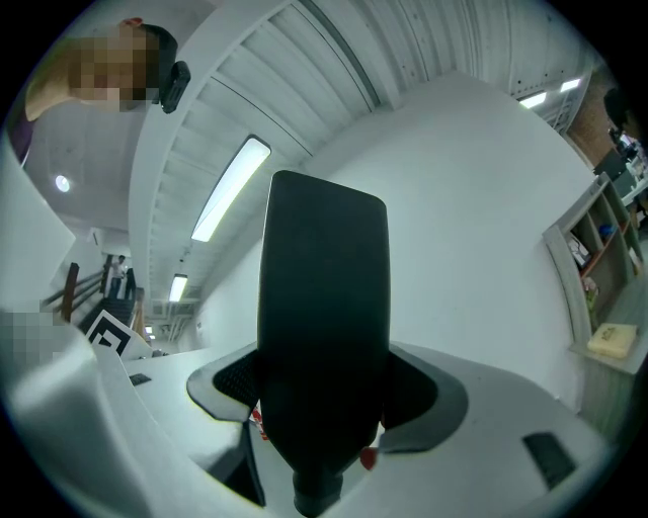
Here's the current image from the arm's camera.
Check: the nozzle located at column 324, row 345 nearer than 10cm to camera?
Yep

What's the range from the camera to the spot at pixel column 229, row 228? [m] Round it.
1.81

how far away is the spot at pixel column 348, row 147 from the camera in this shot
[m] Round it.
1.15

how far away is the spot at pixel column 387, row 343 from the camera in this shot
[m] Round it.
0.09

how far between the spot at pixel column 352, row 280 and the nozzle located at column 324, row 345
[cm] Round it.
4

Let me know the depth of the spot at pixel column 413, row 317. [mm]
726

